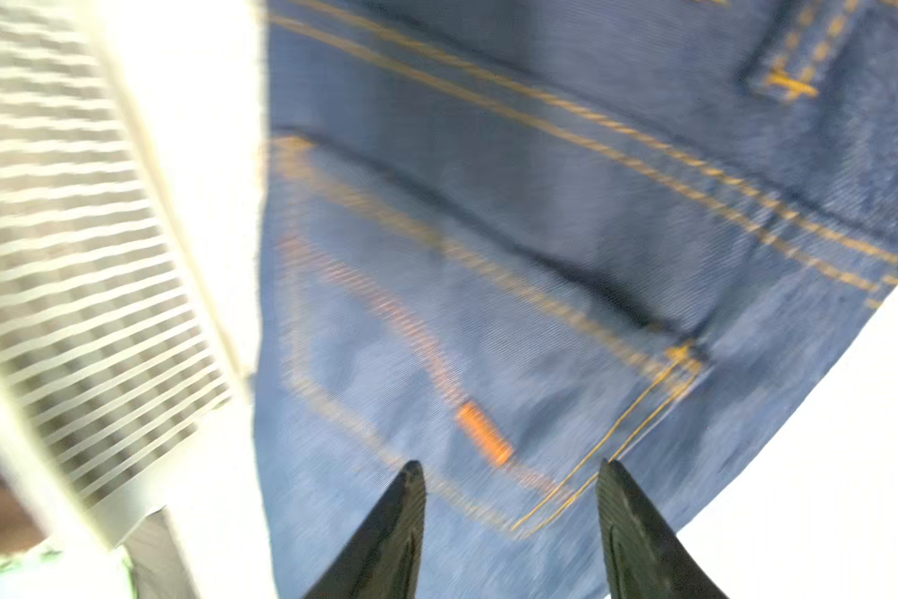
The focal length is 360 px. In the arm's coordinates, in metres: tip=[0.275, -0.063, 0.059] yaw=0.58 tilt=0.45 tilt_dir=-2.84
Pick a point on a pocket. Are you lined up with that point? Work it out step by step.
Pocket: at (427, 349)
Where the gripper would land: (560, 373)
Gap right in the image ≈ -0.063 m
Gap up in the image ≈ -0.005 m, ignoring height (the point only appears above the landing spot because of the viewpoint)
Image right, in the arm's axes = (cos(yaw), sin(yaw)) = (cos(0.58), sin(0.58)) = (0.836, 0.548)
Image up, in the arm's axes = (-sin(yaw), cos(yaw)) = (-0.548, 0.836)
Move = gap right · image right + gap up · image up = -0.063 · (0.836, 0.548) + (-0.005) · (-0.548, 0.836) = (-0.050, -0.039) m
New position = tip + move = (0.275, -0.063) + (-0.050, -0.039) = (0.225, -0.102) m
Length of the move = √((-0.050)² + (-0.039)²) = 0.063 m
Lined up (within 0.02 m)? 0.063 ≥ 0.02, so no
